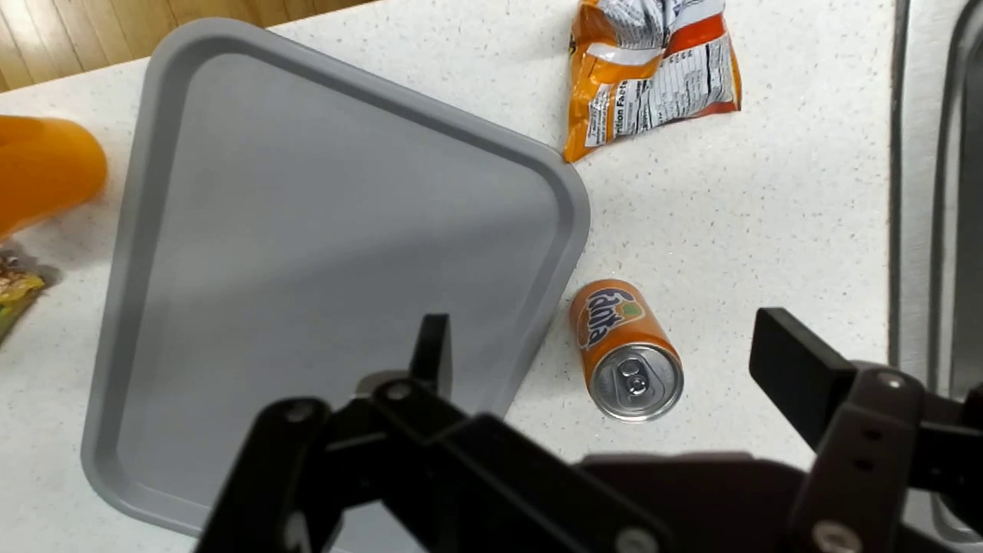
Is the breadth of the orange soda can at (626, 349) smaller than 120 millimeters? yes
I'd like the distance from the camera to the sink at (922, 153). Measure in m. 0.376 meters
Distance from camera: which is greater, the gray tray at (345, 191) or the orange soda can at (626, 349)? the gray tray
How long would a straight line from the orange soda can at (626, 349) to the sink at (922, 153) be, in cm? 25.2 centimeters
